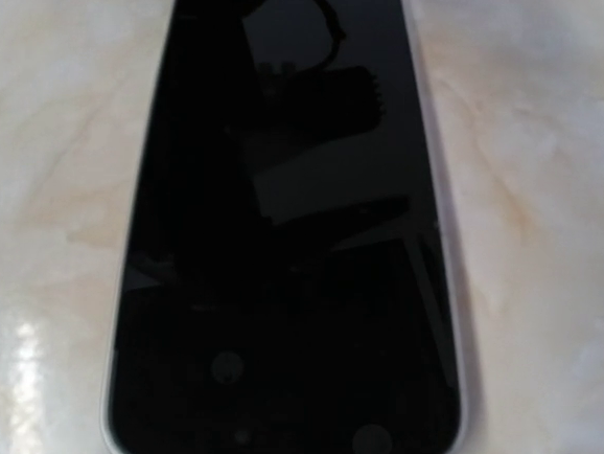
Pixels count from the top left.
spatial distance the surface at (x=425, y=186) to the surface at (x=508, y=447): 2.4 inches
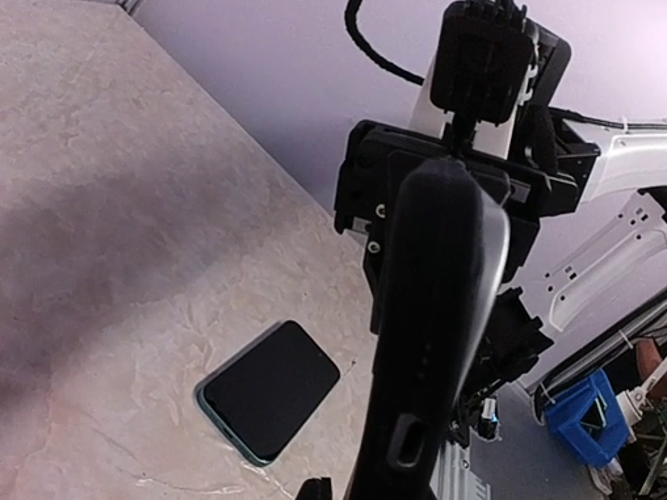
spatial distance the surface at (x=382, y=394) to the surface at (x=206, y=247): 14.8 inches
